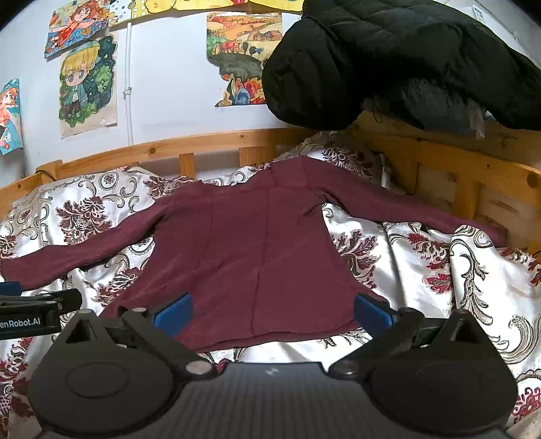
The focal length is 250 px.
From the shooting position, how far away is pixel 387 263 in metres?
0.329

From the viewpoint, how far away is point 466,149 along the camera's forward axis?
0.348 metres

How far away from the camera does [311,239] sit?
44.2cm

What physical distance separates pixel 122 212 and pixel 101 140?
338 mm

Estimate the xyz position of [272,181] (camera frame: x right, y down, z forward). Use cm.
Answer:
(-0.3, -13.5, 63.3)

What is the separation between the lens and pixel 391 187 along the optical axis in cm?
52.9

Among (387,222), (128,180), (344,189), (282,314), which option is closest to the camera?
(282,314)

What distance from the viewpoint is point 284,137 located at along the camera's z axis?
2.494 feet

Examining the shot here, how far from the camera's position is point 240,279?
37.7cm

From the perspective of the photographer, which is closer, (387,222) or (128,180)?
(387,222)

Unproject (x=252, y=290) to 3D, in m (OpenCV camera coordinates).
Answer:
(-0.029, 0.079, 0.348)

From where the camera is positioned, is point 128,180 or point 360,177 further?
point 128,180

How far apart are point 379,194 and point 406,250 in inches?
7.95

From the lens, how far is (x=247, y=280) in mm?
372

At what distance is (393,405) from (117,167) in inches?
34.05

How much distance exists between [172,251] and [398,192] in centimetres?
50.0

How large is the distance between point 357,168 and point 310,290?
37.8cm

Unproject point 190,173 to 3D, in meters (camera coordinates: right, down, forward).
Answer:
(-0.260, -0.193, 0.743)

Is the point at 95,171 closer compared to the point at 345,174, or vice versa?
the point at 345,174

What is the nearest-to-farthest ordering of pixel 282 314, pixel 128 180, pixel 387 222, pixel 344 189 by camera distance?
pixel 282 314 → pixel 387 222 → pixel 344 189 → pixel 128 180

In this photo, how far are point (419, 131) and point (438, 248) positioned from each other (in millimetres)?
325

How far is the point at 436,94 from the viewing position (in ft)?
1.027

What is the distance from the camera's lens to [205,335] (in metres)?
0.266
